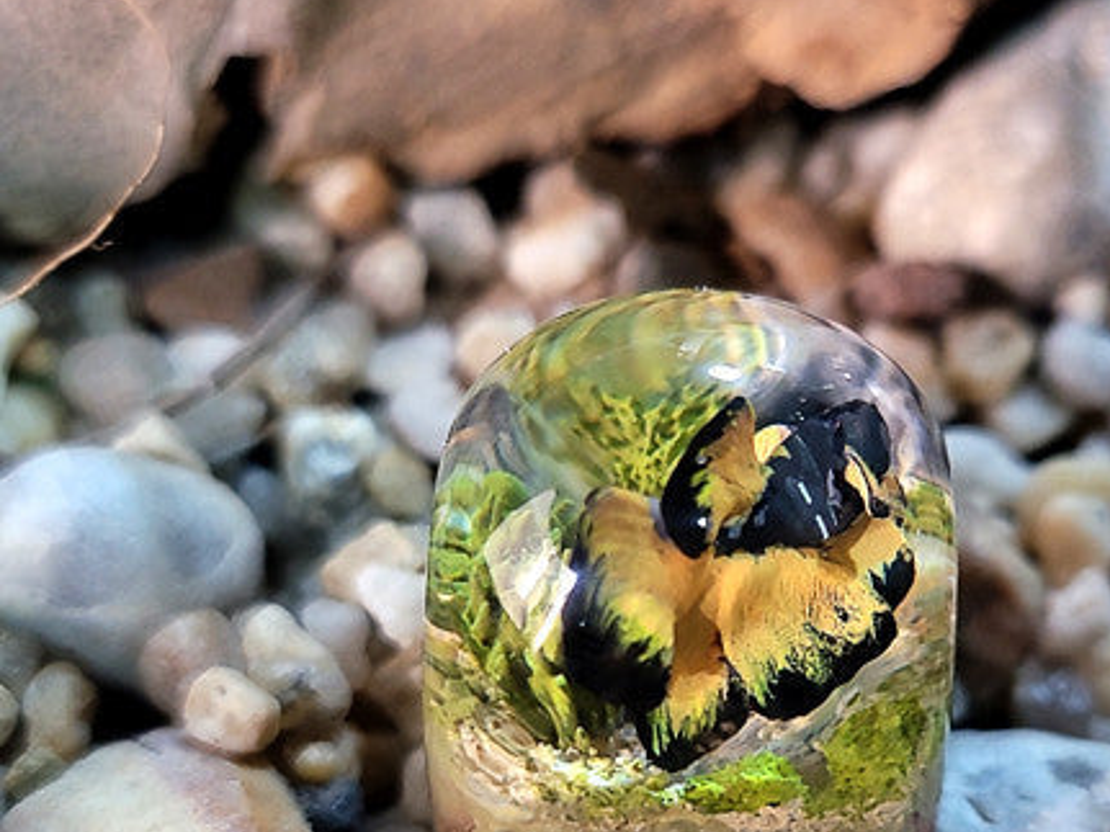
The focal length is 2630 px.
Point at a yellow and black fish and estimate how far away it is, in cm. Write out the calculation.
Location: (740, 578)
Endpoints: (601, 696), (889, 446)
Span in the image = √((889 - 601)² + (696 - 446)²) = 381 px
Physical span ≈ 1.1 cm
Distance from the camera = focal length × physical span / span in the image = 2630 × 1.1 / 381 = 7.6 cm
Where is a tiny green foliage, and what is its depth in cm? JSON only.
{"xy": [482, 604], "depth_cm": 7.5}
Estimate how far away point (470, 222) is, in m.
0.102
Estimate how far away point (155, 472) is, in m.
0.087
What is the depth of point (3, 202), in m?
0.089
